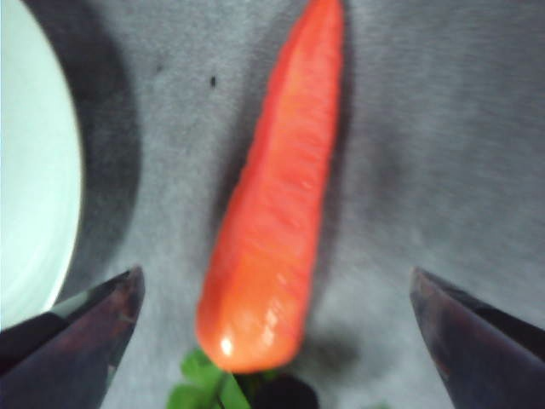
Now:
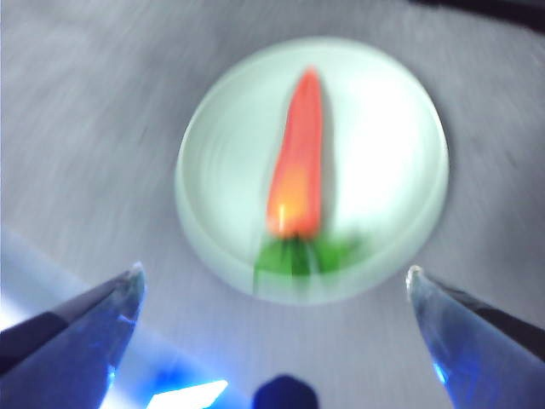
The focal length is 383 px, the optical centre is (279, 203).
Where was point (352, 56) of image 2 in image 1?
out of view
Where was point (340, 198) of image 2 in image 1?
out of view
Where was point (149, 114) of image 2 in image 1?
out of view
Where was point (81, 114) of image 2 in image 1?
out of view
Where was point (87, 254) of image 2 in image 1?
out of view
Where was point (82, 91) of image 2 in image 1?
out of view
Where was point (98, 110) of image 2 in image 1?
out of view
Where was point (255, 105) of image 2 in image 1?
out of view
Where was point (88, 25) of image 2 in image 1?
out of view
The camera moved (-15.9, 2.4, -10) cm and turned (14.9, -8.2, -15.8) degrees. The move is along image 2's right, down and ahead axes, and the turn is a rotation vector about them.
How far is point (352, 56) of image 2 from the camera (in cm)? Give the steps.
Same point in image 1: out of view, so can't triangulate
Depth by eye ≈ 30.6 cm
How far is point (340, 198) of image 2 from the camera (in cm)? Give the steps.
Same point in image 1: out of view, so can't triangulate
Depth by eye ≈ 29.2 cm
